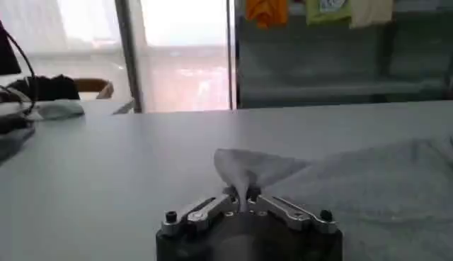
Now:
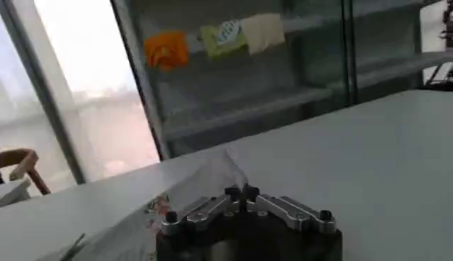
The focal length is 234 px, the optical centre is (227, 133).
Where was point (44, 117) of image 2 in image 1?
[121, 55]
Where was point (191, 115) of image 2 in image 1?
[264, 81]
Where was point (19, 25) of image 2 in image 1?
out of view
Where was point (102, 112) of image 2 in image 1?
[173, 61]
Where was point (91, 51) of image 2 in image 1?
out of view
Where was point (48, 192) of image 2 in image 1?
hidden
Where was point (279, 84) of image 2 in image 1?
[357, 70]
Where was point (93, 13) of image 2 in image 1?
out of view
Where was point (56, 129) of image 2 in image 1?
[129, 68]
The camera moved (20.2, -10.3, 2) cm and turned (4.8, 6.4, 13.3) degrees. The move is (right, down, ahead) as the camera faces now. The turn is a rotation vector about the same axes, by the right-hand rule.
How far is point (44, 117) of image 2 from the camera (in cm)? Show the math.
Same point in image 1: (121, 55)
Lens distortion: small
Corrected for the turn = (121, 55) rotated by (-4.8, -6.4, -13.3) degrees = (77, 102)
Shift in x = 77 - 44 = 33 px
Pixels from centre = 77 - 227 = -150 px
Depth = (focal length * move right - pixels from centre * move ahead) / shift = (234 * 20.2 - (-150) * 2) / 33 = (4726.8 - (-300)) / 33 = 5026.8 / 33 = 152.3 cm
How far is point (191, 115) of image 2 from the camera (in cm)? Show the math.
Same point in image 1: (264, 81)
Lens distortion: small
Corrected for the turn = (264, 81) rotated by (-4.8, -6.4, -13.3) degrees = (227, 98)
Shift in x = 227 - 191 = 36 px
Pixels from centre = 227 - 227 = 0 px
Depth = (focal length * move right - pixels from centre * move ahead) / shift = (234 * 20.2 - 0 * 2) / 36 = (4726.8 - 0) / 36 = 4726.8 / 36 = 131.3 cm
